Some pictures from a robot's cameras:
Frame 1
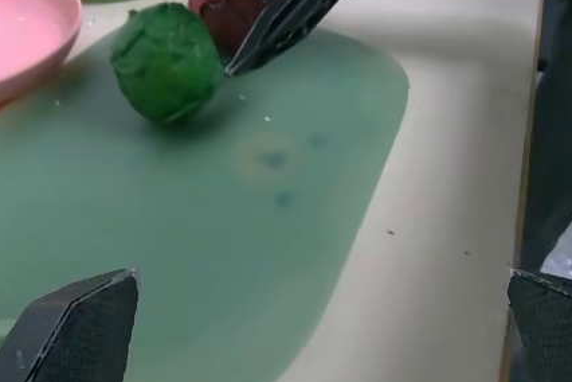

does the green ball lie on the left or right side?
left
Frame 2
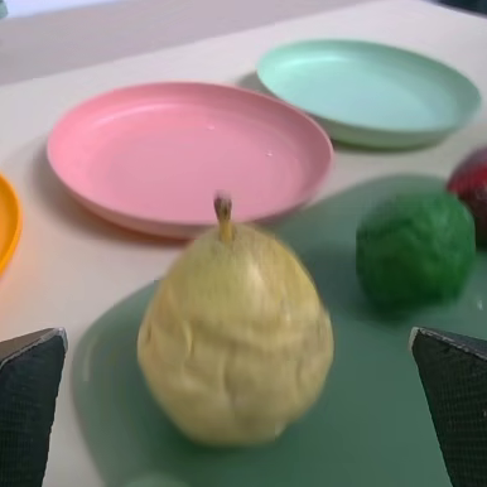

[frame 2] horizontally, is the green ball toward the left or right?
right
